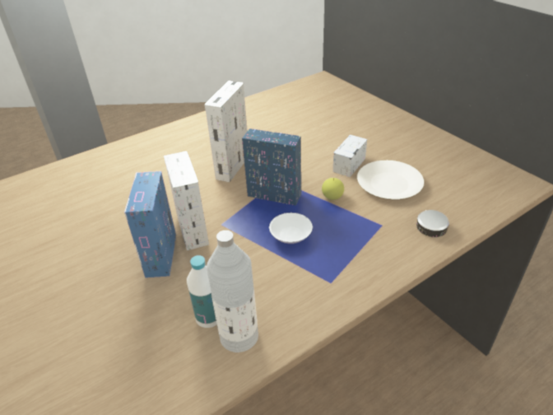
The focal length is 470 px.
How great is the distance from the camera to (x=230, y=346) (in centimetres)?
102.5

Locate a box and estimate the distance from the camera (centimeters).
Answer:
(272, 165), 135.5 centimeters

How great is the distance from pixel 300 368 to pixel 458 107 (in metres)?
1.229

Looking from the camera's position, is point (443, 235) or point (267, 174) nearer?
point (443, 235)

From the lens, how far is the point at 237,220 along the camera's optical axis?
137.9 centimetres

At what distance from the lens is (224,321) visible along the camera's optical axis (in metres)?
0.973

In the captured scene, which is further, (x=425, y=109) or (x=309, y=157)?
(x=425, y=109)

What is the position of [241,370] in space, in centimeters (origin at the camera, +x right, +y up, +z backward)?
(-7.5, -34.9, -100.1)

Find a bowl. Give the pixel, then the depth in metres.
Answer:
(290, 227), 1.340 metres

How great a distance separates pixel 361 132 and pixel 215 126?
0.601m

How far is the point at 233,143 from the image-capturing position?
1.491 metres

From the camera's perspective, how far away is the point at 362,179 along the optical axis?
148.5 cm

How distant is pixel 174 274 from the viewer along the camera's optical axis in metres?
1.222

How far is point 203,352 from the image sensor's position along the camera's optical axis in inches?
40.94

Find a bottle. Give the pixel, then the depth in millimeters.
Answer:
(201, 293), 1012 millimeters

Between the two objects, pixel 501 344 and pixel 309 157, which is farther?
pixel 501 344

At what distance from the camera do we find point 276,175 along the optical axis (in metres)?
1.373

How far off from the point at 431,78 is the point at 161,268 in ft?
3.808

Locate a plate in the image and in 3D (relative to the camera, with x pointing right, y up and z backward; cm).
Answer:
(390, 179), at (36.6, 8.8, -150.0)

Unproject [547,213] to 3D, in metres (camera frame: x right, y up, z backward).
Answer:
(0.878, -0.020, -1.511)

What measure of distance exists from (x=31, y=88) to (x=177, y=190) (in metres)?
1.247
